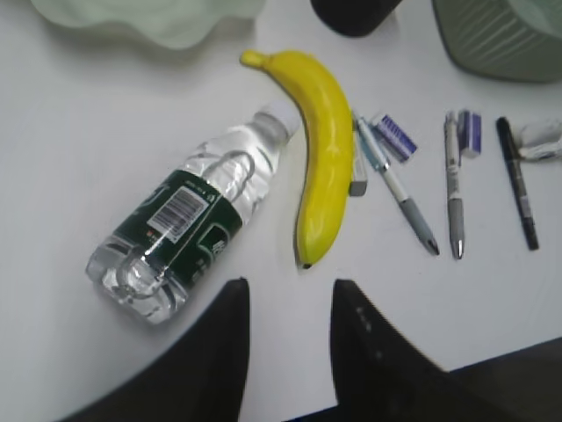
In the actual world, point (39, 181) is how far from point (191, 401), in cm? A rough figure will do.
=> About 27 cm
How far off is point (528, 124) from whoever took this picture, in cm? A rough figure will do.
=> About 50 cm
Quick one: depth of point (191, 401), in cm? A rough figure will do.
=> About 7 cm
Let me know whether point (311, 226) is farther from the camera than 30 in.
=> No
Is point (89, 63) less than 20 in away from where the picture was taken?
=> Yes
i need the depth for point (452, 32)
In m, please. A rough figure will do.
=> About 0.44 m
